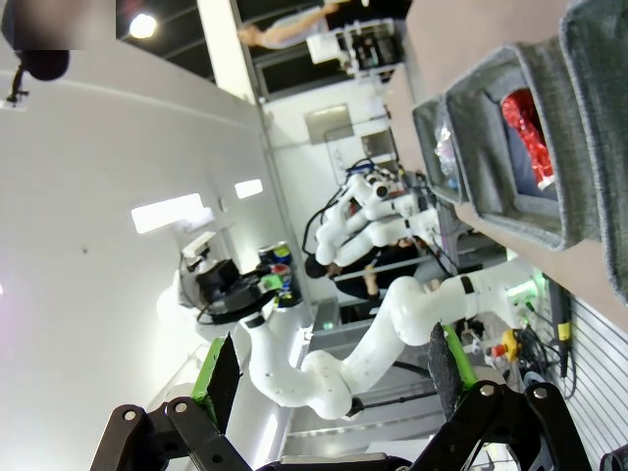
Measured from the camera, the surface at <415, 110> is 33 inches away.
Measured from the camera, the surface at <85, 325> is 67 inches away.
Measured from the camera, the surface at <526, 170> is 18 inches away.
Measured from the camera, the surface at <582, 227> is 11 inches away.
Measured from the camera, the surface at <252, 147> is 221 inches away.
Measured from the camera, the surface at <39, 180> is 61 inches away.
